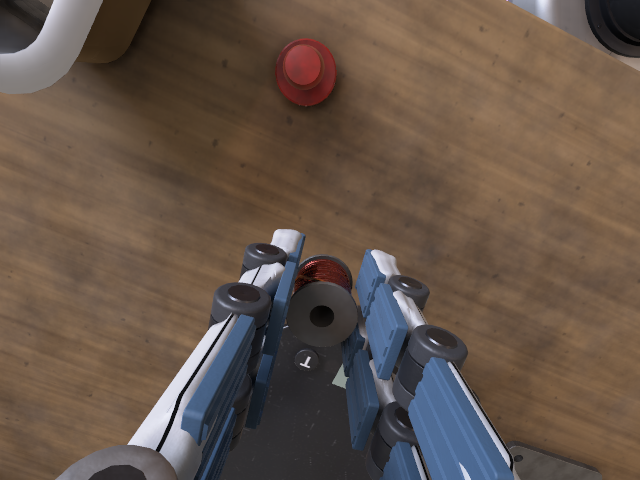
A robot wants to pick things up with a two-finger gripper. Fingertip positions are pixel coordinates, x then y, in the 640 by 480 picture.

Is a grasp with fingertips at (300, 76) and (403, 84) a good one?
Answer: No

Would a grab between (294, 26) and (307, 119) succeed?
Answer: Yes

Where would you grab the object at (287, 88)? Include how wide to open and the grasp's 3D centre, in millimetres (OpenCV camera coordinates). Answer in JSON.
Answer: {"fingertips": [[263, 95], [350, 52]], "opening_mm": 58, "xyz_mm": [-8, -99, 217]}

